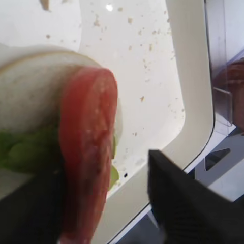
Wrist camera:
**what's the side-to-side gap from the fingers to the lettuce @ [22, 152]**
That's 4.2 centimeters to the left.

